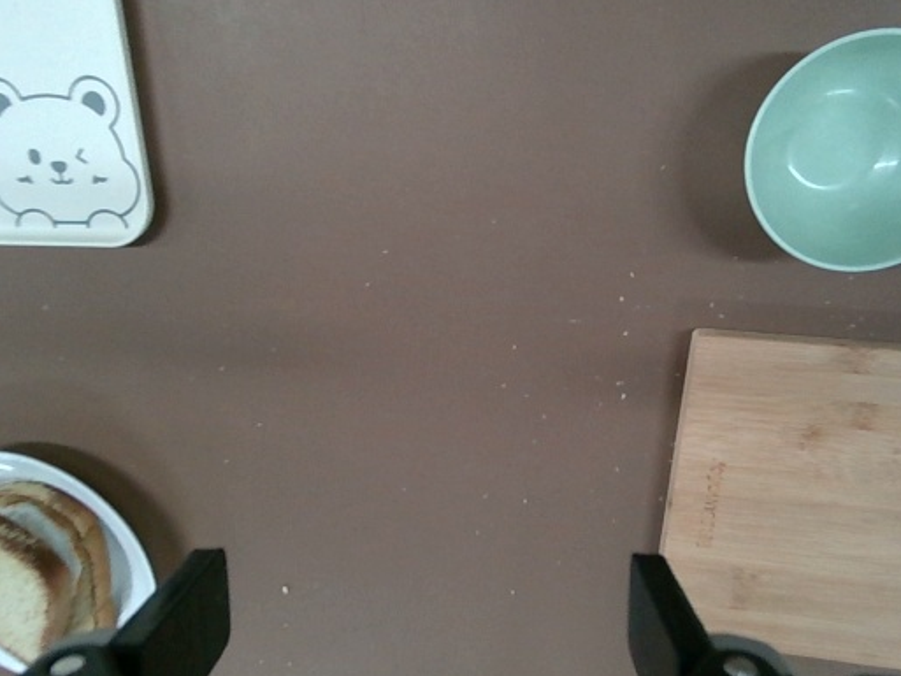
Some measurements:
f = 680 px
Operator: How much lateral travel brings the tool tip in line with the cutting board @ (x=852, y=520)?
Robot: Right by 0.260 m
Operator: Does the TCP fall short of the cutting board @ (x=852, y=520) after 0.6 m along its heading? Yes or no?
Robot: No
